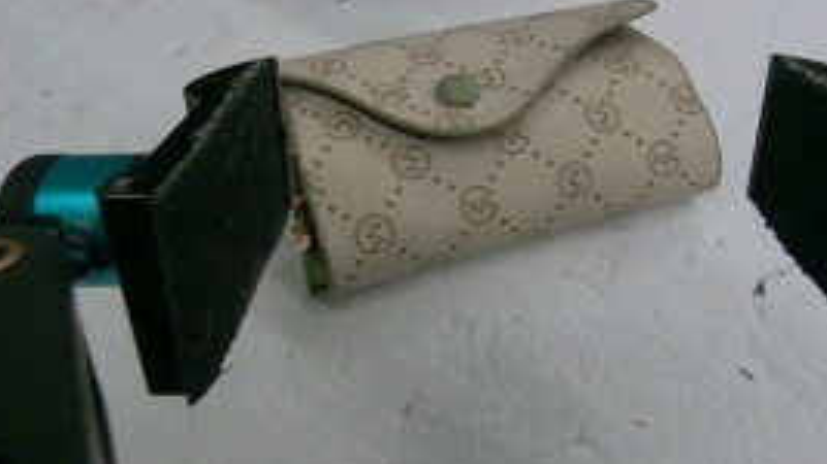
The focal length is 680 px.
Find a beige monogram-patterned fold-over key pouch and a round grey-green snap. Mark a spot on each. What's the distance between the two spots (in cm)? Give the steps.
Beige monogram-patterned fold-over key pouch: at (497, 131), depth ≈ 15.7 cm
Round grey-green snap: at (456, 88), depth ≈ 15.6 cm
Offset across the image ≈ 1.4 cm
Depth offset = 15.7 - 15.6 = 0.1 cm
Total distance = sqrt(offset across the image^2 + depth offset^2) = sqrt(1.4^2 + 0.1^2) = 1.4 cm
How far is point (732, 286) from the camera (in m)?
0.168
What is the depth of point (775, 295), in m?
0.167
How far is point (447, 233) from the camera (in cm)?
15.2
